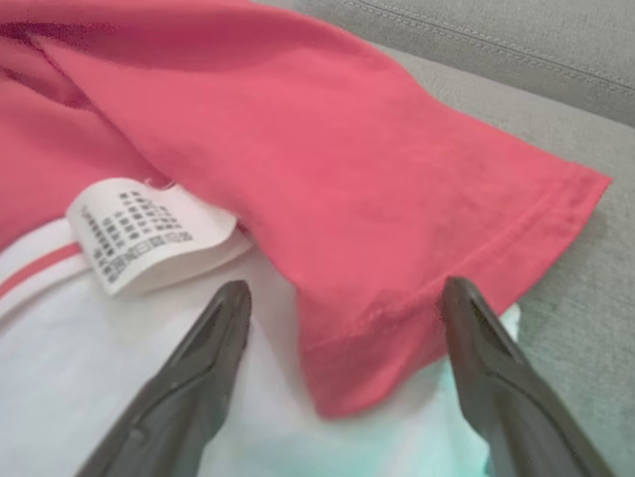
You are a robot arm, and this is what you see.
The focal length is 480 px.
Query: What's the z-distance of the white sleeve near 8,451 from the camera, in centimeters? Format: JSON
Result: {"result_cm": 9.2}
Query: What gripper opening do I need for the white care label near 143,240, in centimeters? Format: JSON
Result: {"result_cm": 2.9}
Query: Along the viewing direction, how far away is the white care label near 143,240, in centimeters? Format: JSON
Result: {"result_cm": 9.9}
